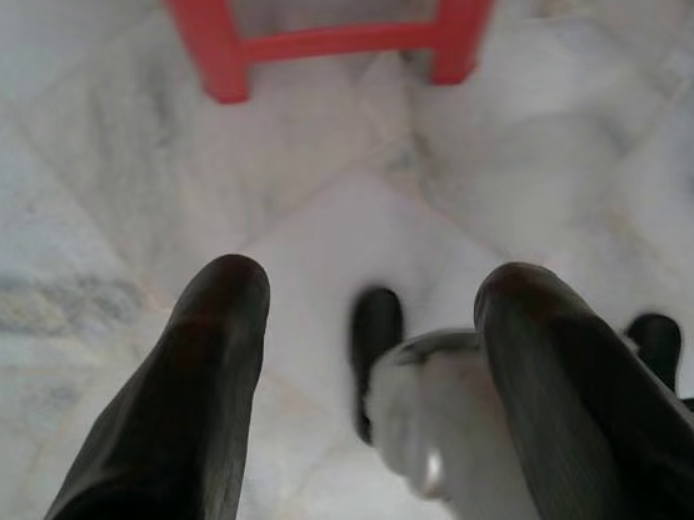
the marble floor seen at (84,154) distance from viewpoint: 0.648 meters
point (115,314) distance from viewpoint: 0.650 meters
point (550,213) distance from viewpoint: 0.635 meters
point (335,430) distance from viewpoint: 0.644 meters
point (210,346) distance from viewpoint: 0.069 meters
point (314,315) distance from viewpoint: 0.643 meters
